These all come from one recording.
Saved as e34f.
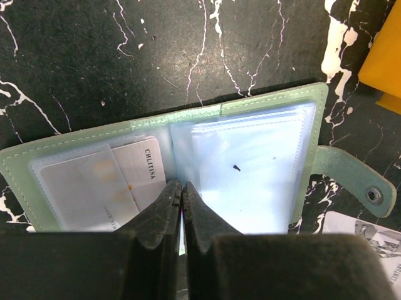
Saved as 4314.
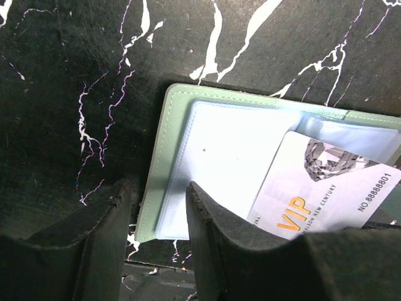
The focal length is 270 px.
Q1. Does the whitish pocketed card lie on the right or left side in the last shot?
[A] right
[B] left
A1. A

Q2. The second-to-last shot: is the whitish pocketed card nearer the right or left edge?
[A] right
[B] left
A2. B

